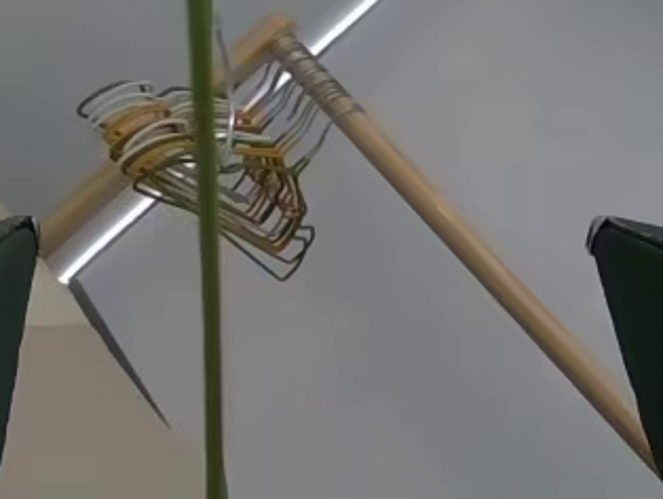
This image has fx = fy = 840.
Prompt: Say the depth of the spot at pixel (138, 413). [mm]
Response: 712 mm, roughly.

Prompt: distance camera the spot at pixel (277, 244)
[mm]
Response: 884 mm, roughly.

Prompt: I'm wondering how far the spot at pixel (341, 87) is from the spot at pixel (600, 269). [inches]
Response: ~27.5 in

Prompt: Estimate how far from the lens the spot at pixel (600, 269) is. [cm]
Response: About 11.0 cm.

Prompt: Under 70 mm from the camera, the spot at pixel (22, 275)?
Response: no

